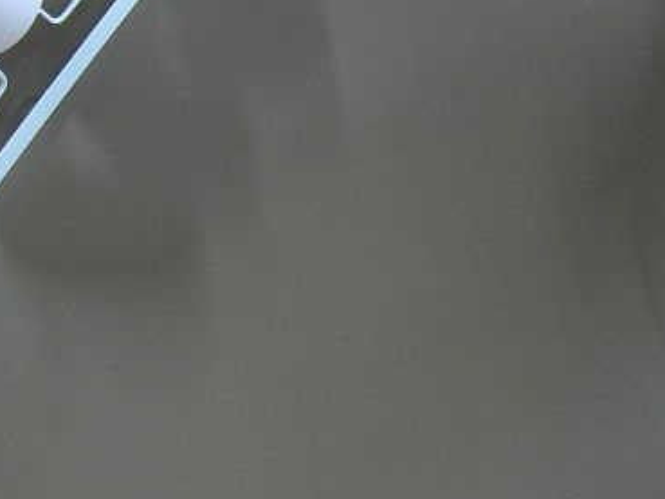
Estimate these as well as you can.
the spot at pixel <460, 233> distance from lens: 18 inches
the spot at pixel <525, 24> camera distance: 19 inches
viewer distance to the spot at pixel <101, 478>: 18 inches
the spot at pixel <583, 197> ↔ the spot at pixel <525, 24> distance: 4 inches
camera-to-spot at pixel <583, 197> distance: 18 inches
